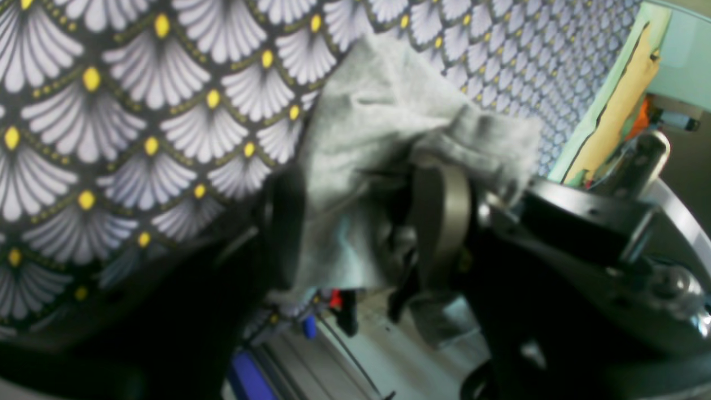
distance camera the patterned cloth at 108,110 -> Around 9.9 centimeters.
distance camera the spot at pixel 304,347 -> Around 32.7 centimeters.
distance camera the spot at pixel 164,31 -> Around 10.0 centimeters.
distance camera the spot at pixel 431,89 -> Around 19.8 centimeters.
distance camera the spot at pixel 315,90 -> Around 14.9 centimeters.
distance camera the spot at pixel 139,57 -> Around 9.9 centimeters.
